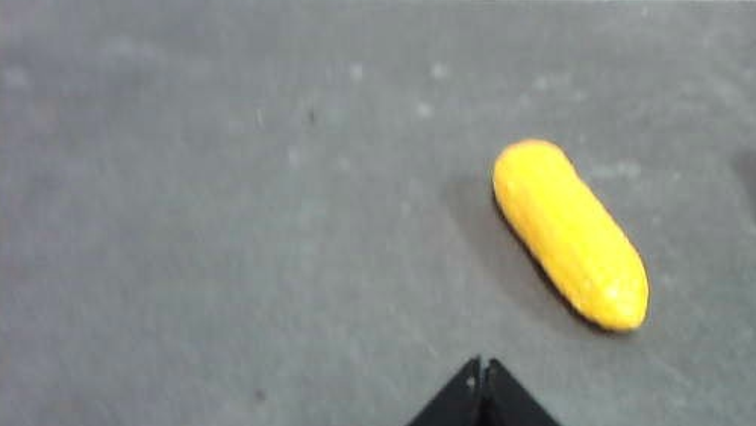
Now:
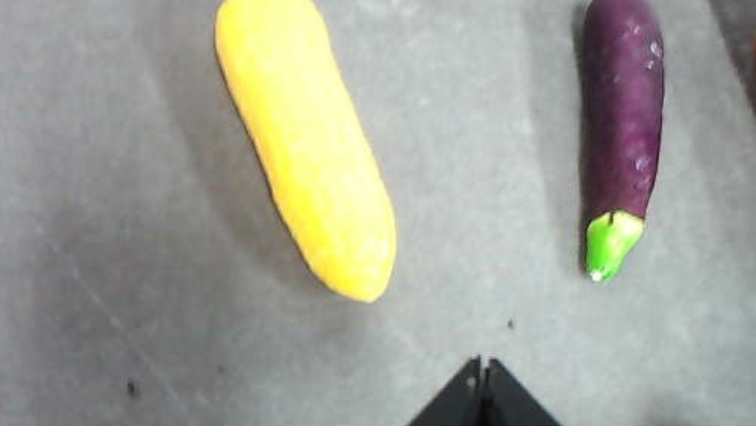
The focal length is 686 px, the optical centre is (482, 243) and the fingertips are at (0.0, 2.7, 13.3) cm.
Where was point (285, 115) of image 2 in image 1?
[547, 205]
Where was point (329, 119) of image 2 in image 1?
[581, 202]
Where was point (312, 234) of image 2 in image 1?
[576, 275]
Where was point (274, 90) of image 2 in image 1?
[538, 193]
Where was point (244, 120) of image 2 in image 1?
[517, 228]
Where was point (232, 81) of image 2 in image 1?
[507, 200]
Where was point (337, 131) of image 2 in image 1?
[587, 208]
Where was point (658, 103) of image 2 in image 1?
out of view
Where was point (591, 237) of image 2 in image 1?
out of view
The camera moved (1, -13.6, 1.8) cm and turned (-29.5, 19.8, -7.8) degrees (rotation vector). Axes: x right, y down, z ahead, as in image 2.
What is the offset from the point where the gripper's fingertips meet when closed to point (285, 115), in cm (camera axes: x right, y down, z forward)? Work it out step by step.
Same point in image 1: (547, 205)
Lens distortion: small
Without the rotation = (547, 205) rotated by (29.5, -19.8, 7.8) degrees = (325, -214)
Disparity in y = -214 - 115 = -329 px
Pixels from centre = -214 - 243 = -457 px
Depth = (focal length * move down - pixels from centre * move ahead) / disparity = (686 * (-13.6) - (-457) * 1.8) / (-329) = (-9329.6 - (-822.6)) / (-329) = -8507 / (-329) = 25.9 cm
Right of the camera = (x - centre x) * depth / focal length = (285 - 482) * 25.9 / 686 = -7.4 cm
Down from the camera = (y - centre y) * depth / focal length = (115 - 243) * 25.9 / 686 = -4.8 cm
From the fingertips = (right, down, depth) - fingertips = (-7.4, -4.8, 25.9) - (0.0, 2.7, 13.3) = (-7.4, -7.5, 12.6) cm
Is that point where the fingertips would close? no
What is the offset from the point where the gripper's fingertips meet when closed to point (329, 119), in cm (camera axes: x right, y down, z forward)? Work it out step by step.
Same point in image 1: (581, 202)
Lens distortion: small
Without the rotation = (581, 202) rotated by (29.5, -19.8, 7.8) degrees = (366, -207)
Disparity in y = -207 - 119 = -326 px
Pixels from centre = -207 - 243 = -450 px
Depth = (focal length * move down - pixels from centre * move ahead) / disparity = (686 * (-13.6) - (-450) * 1.8) / (-326) = (-9329.6 - (-810)) / (-326) = -8519.6 / (-326) = 26.1 cm
Right of the camera = (x - centre x) * depth / focal length = (329 - 482) * 26.1 / 686 = -5.8 cm
Down from the camera = (y - centre y) * depth / focal length = (119 - 243) * 26.1 / 686 = -4.7 cm
From the fingertips = (right, down, depth) - fingertips = (-5.8, -4.7, 26.1) - (0.0, 2.7, 13.3) = (-5.8, -7.4, 12.8) cm
Is that point where the fingertips would close? no
